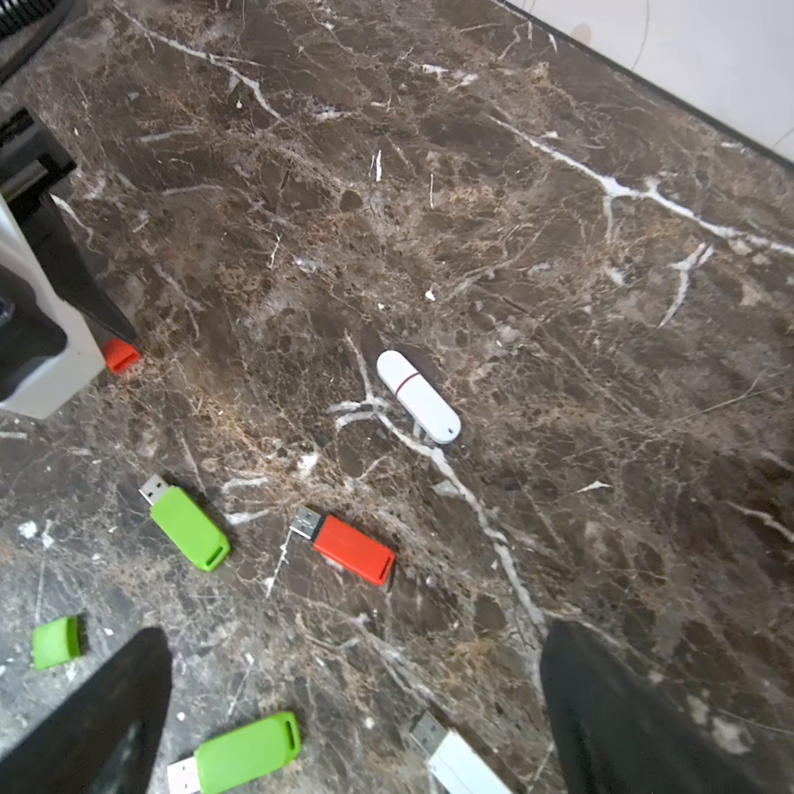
Q1. The white usb drive near column 425, row 403 closer than 6.5 cm to the fingertips? Write 1 for yes and 0 for no.
A1. 0

